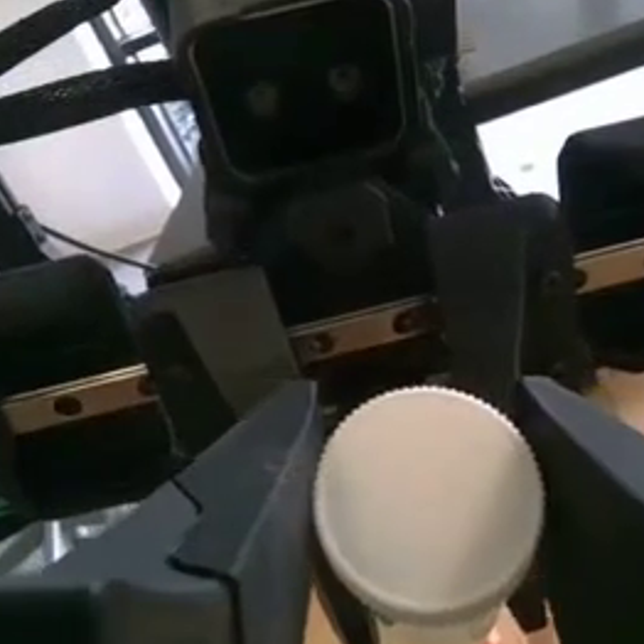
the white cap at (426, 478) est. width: 2.6 centimeters
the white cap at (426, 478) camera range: 9.0 centimeters
